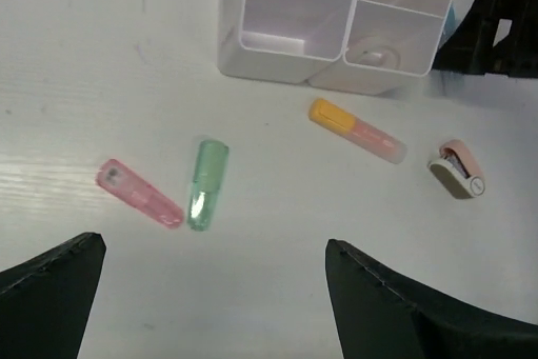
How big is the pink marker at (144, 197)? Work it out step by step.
Real size ≈ 8.5 cm
Edges: (100, 168), (181, 222)
Size in the image = √((181 - 100)² + (222 - 168)²) = 97 px
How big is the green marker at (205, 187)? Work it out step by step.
Real size ≈ 8.4 cm
Edges: (196, 229), (216, 141)
Size in the image = √((216 - 196)² + (229 - 141)²) = 90 px
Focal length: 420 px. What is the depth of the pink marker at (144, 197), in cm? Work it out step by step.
Depth = focal length · real size / size in the image = 420 · 8.5 / 97 = 36.8 cm
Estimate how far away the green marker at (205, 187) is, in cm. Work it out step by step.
Depth = focal length · real size / size in the image = 420 · 8.4 / 90 = 39.2 cm
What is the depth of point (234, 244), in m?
0.398
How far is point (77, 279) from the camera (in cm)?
12.8
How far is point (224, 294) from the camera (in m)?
0.393
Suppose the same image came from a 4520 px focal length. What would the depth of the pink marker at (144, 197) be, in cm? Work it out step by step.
Depth = focal length · real size / size in the image = 4520 · 8.5 / 97 = 396.1 cm
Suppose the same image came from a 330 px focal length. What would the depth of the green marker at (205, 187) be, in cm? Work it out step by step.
Depth = focal length · real size / size in the image = 330 · 8.4 / 90 = 30.8 cm
